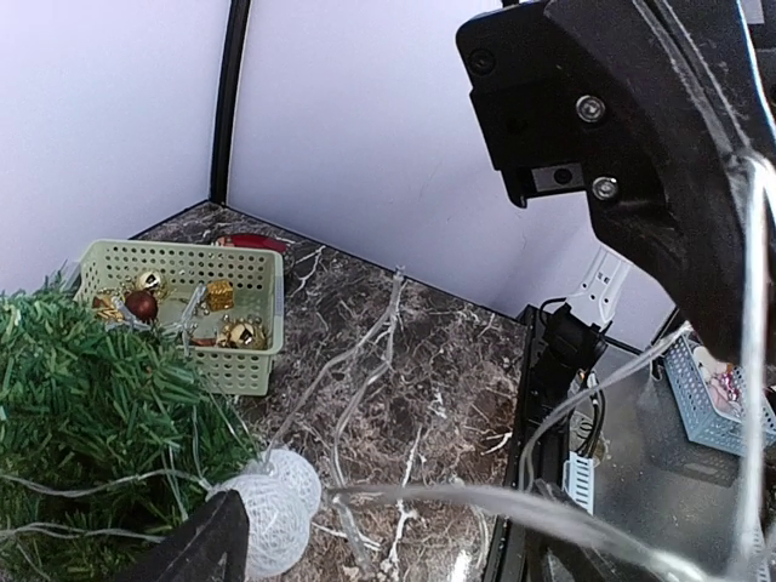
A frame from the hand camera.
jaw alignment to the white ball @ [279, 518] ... left by 2 inches / down by 3 inches
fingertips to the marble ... 17 inches
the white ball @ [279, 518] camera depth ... 6 inches
